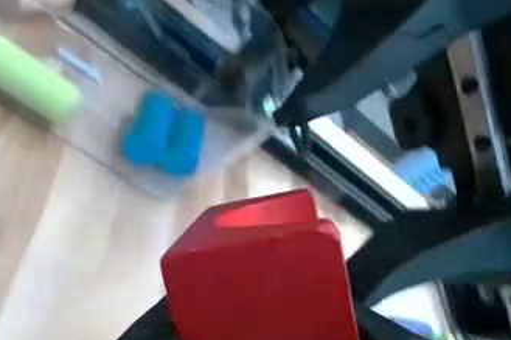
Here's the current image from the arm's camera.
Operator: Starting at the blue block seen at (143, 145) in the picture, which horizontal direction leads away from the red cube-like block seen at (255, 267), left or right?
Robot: Left.
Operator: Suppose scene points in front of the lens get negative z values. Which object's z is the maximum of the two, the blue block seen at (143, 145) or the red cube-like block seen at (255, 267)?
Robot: The red cube-like block.
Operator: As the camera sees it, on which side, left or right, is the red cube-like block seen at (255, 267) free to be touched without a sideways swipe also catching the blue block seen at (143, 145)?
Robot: Right.
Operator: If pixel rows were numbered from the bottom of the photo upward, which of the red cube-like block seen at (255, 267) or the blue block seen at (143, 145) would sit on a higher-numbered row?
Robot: The blue block.
